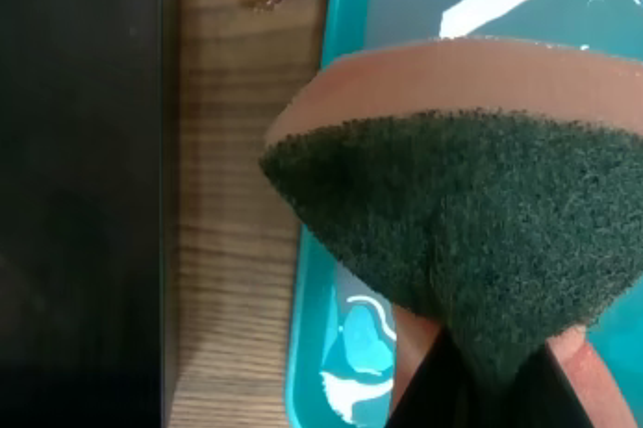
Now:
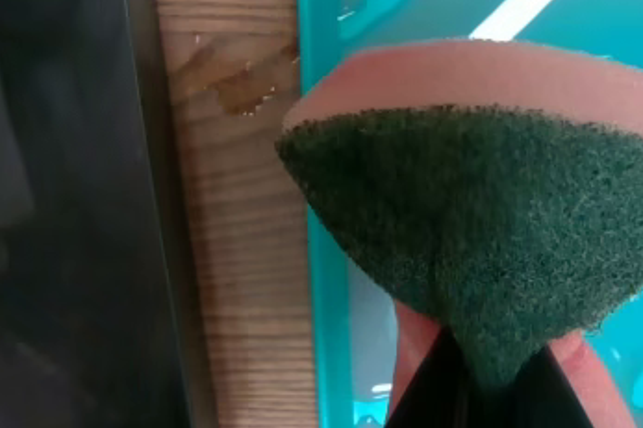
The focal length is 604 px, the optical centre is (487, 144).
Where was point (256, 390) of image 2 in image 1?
[225, 313]
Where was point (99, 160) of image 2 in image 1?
[90, 35]
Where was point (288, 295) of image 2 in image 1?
[276, 214]
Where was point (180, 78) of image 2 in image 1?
out of view
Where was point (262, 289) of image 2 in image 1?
[249, 204]
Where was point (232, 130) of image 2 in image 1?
[243, 26]
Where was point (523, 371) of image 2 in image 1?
on the gripper
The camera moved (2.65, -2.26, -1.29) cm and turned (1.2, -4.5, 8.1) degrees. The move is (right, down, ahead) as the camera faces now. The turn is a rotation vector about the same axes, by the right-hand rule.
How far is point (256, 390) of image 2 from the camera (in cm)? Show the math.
Match in image 1: (225, 313)
Lens distortion: small
With the camera's turn undone = (225, 313) rotated by (-1.2, 4.5, -8.1) degrees = (304, 353)
Shift in x = 304 - 256 = 48 px
Pixels from centre = 304 - 487 = -183 px
Depth = (focal length * move right - pixels from centre * move ahead) / shift = (604 * 2.65 - (-183) * (-1.29)) / 48 = (1600.6 - 236.07) / 48 = 1364.53 / 48 = 28.4 cm
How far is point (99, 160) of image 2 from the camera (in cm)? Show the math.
Match in image 1: (90, 35)
Lens distortion: small
With the camera's turn undone = (90, 35) rotated by (-1.2, 4.5, -8.1) degrees = (146, 104)
Shift in y = 104 - 160 = -56 px
Pixels from centre = 104 - 144 = -40 px
Depth = (focal length * move down - pixels from centre * move ahead) / shift = (604 * (-2.26) - (-40) * (-1.29)) / (-56) = (-1365.04 - 51.6) / (-56) = -1416.64 / (-56) = 25.3 cm
